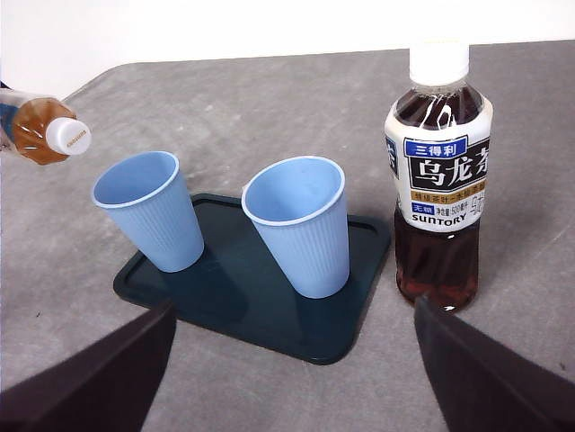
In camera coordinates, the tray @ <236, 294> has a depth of 38.8 cm.
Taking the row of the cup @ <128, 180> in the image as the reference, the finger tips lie below it.
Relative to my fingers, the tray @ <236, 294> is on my left.
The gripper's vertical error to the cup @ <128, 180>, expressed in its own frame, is 4.5 cm down.
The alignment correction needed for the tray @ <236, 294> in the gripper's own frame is 5.6 cm to the left and 13.9 cm down.
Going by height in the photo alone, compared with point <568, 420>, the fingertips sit higher.
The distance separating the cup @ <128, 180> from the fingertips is 34.1 cm.
